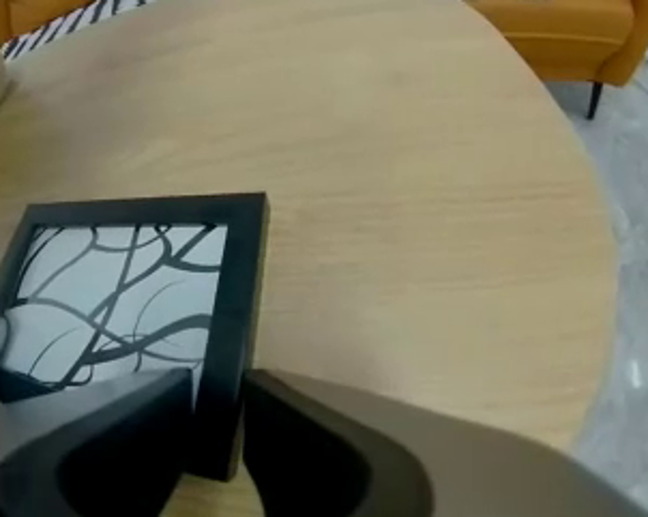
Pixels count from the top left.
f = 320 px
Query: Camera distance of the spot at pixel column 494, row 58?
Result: About 19.2 centimetres
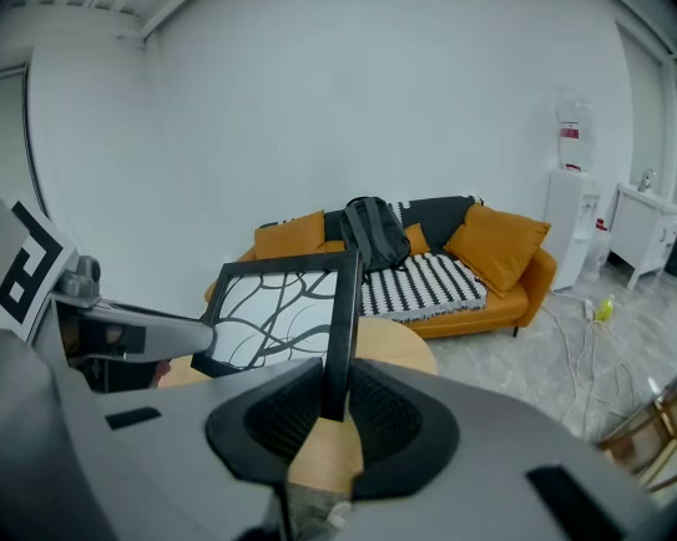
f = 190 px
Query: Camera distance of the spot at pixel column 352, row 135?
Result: About 95.0 centimetres
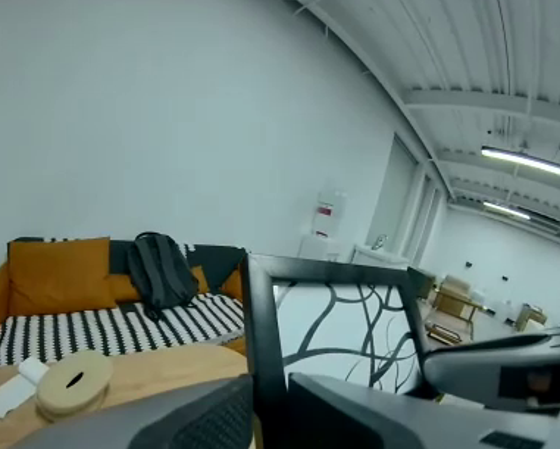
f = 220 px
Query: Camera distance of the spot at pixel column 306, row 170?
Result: About 197.6 centimetres
